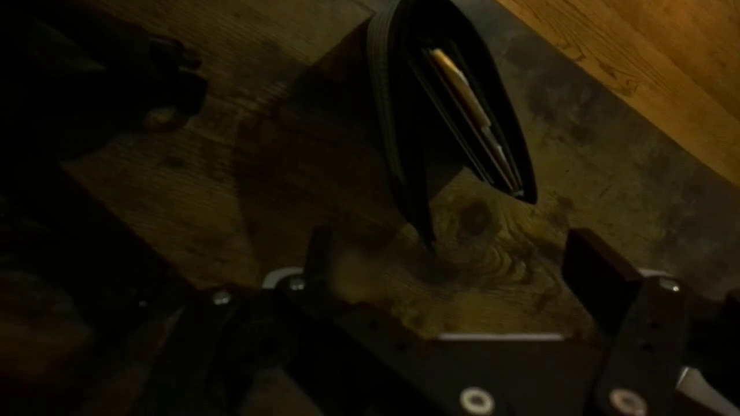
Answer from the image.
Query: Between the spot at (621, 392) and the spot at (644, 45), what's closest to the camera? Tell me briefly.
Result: the spot at (621, 392)
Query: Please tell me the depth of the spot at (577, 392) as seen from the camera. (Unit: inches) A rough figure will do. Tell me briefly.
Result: Maybe 3 in.
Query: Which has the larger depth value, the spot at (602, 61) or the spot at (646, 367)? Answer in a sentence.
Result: The farther one is the spot at (602, 61).
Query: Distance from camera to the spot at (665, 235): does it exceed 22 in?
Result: No.
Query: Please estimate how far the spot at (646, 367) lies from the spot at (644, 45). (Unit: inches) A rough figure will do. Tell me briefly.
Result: Roughly 63 in in a straight line.
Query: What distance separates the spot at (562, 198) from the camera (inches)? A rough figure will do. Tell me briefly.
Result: Looks like 13 in.
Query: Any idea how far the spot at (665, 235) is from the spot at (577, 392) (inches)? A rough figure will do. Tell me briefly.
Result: About 15 in apart.
